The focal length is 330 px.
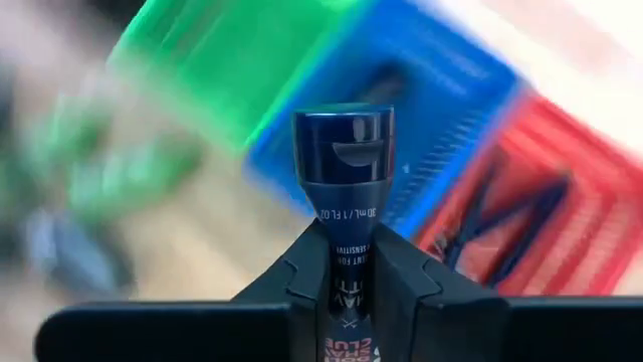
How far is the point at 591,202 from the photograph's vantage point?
24.3 cm

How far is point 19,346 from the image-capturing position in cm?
26.7

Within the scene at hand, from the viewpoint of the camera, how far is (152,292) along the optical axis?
265mm

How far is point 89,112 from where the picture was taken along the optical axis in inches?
10.65

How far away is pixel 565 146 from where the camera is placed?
0.240m

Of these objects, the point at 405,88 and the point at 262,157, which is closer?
the point at 262,157

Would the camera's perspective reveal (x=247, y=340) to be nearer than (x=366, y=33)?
Yes

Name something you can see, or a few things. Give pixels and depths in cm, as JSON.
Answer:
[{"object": "red bin", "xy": [544, 201], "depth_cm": 24.9}, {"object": "blue bin", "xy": [441, 101], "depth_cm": 24.2}, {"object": "dark blue tube", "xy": [343, 160], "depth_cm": 7.7}]

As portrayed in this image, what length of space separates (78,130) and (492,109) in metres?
0.316

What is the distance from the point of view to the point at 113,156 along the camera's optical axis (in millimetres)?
268

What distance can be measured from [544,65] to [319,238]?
269mm

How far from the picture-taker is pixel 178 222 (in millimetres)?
266

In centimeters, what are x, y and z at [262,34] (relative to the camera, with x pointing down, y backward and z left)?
(-11.8, -26.3, 4.7)

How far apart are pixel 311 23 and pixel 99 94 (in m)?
0.185

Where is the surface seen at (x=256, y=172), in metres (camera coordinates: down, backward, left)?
(-0.005, -0.207, 0.040)

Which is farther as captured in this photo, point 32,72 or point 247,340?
point 32,72

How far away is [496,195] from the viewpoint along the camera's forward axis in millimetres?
251

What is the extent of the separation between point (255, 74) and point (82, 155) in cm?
15.3
